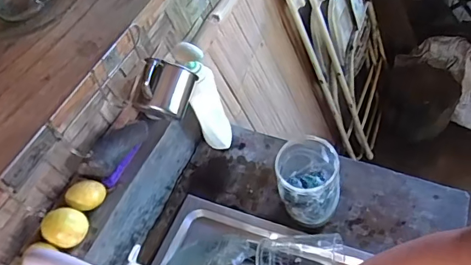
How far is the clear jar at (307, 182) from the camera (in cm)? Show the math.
Opposite edges: (309, 135), (309, 228)
True span ≈ 15.6 cm
Span in the image = 228 - 135 = 93 px
Focal length ≈ 440 px
Distance from the camera = focal length · true span / span in the image = 440 · 15.6 / 93 = 73.8 cm
